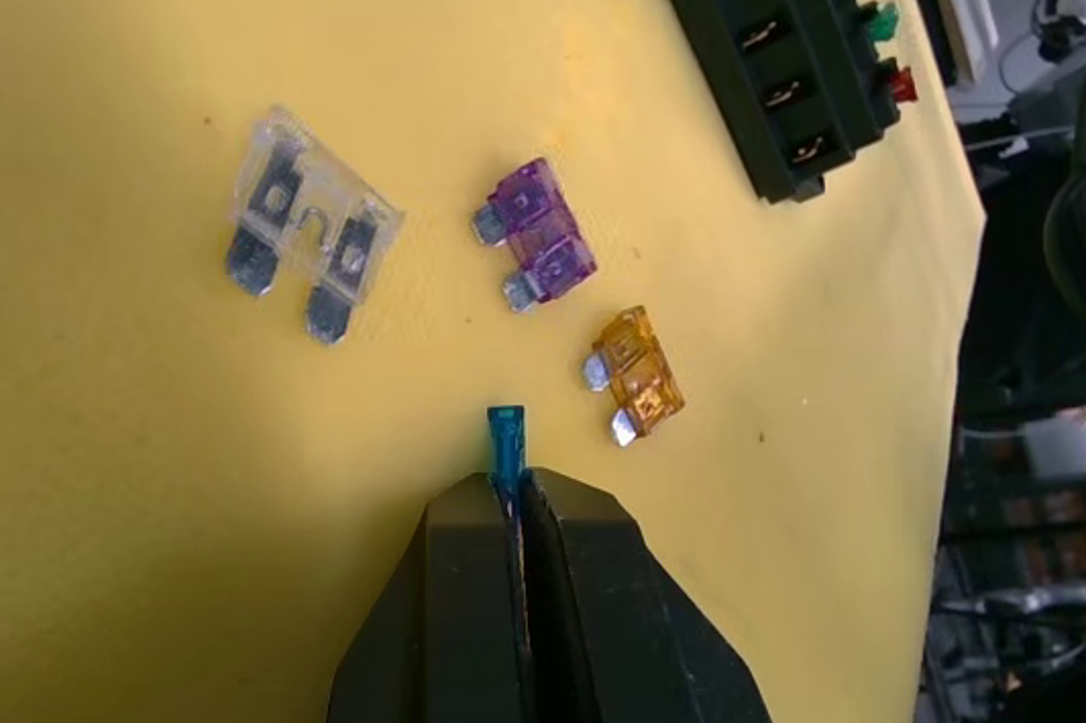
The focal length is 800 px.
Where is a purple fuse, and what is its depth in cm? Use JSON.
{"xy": [526, 214], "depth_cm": 11.7}
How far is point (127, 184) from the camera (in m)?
0.077
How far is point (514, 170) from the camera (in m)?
0.124
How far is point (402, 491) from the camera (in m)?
0.094
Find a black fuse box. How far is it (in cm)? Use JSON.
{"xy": [781, 29], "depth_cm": 18.3}
